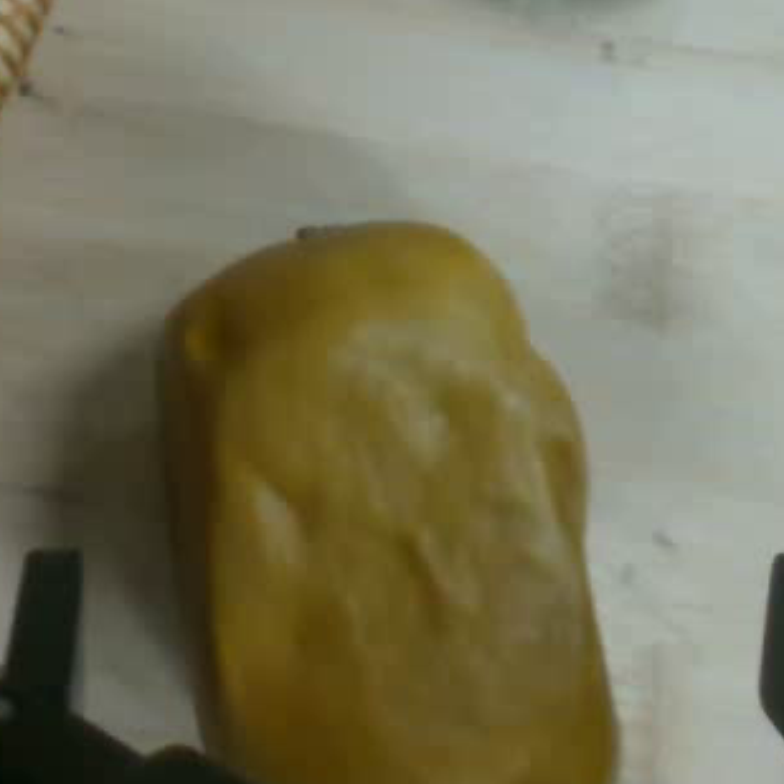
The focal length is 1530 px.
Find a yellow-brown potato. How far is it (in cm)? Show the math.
Position in the image: (376, 465)
Opposite edges: (179, 562), (585, 517)
Size in the image = sqrt((585 - 179)**2 + (562 - 517)**2) = 408 px
True size ~ 5.2 cm
Distance from the camera = focal length * true size / size in the image = 1530 * 5.2 / 408 = 19.5 cm
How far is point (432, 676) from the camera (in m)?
0.183
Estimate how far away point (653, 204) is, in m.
0.247
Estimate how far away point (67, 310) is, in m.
0.235
